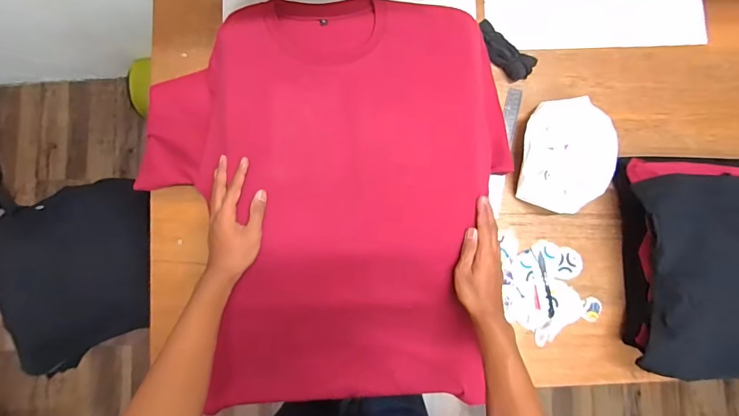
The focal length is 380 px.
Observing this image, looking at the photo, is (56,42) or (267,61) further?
(56,42)

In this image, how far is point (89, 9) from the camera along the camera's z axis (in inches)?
58.32

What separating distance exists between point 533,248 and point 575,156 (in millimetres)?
179

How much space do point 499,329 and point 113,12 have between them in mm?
1854

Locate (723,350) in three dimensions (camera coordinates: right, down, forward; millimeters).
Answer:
(555, 223, 621)

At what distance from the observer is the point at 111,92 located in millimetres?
1503

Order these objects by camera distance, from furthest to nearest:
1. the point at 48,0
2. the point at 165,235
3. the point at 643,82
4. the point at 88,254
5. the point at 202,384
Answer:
1. the point at 48,0
2. the point at 88,254
3. the point at 643,82
4. the point at 165,235
5. the point at 202,384

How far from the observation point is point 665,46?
73.2 cm

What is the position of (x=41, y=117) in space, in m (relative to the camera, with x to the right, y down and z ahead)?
(-1.290, -0.357, 1.462)

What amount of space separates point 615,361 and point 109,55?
80.77 inches

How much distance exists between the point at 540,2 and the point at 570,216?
1.461 ft

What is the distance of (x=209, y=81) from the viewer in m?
0.676

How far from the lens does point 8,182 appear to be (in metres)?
1.410

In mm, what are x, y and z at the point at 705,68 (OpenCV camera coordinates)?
(632, -263, 746)

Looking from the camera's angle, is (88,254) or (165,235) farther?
(88,254)

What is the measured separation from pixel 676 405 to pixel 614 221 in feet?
4.183

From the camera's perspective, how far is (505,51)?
0.695m

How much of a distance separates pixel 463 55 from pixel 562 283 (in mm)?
432

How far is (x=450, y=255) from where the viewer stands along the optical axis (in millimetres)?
648

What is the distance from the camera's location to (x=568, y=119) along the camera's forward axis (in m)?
0.689

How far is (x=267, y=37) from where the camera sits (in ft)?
1.957

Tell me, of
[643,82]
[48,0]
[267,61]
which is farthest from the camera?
[48,0]

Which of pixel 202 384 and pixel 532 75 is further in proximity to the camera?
pixel 532 75
